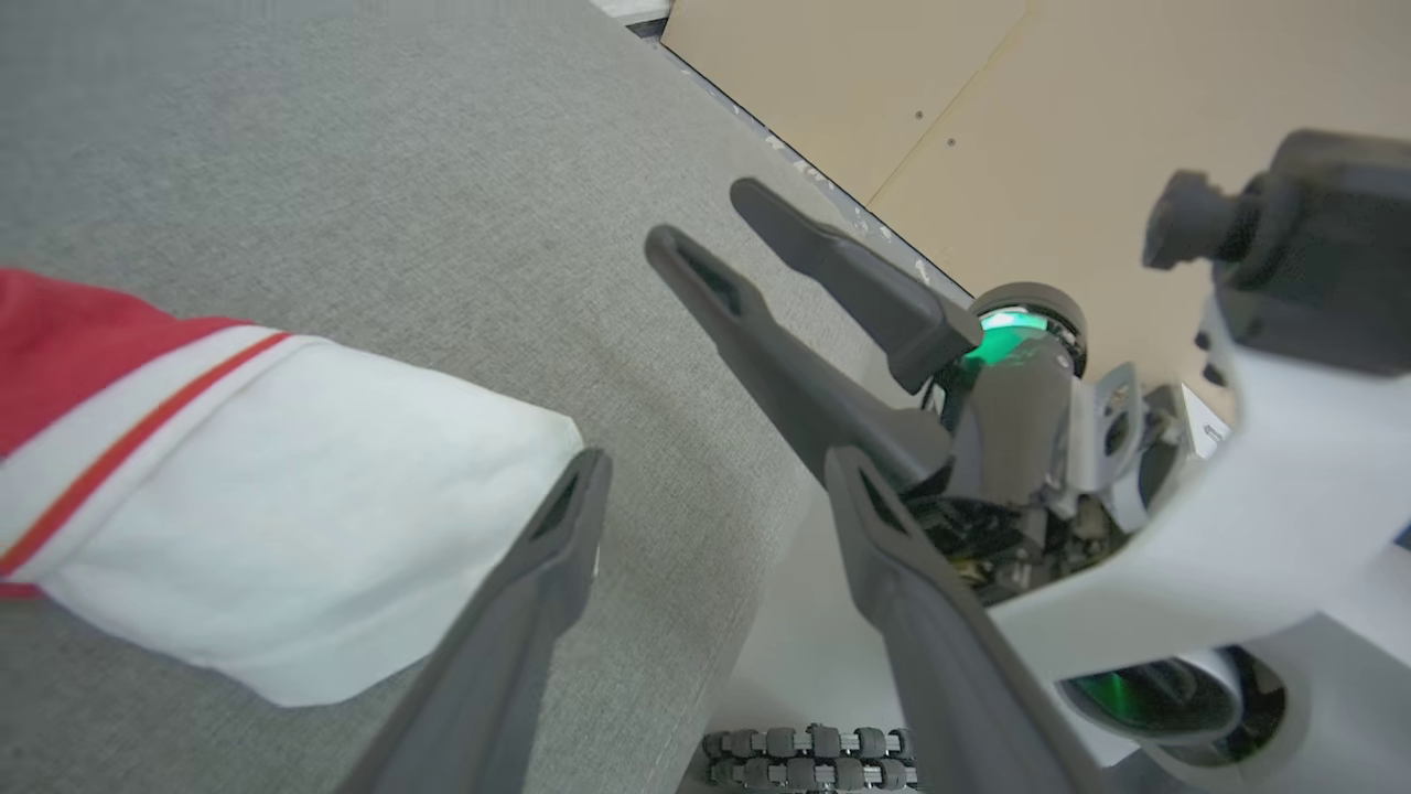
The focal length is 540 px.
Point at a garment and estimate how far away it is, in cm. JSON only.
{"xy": [271, 489], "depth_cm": 10.9}
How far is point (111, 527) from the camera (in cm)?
9.1
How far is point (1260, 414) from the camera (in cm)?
7.8
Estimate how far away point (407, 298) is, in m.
0.189
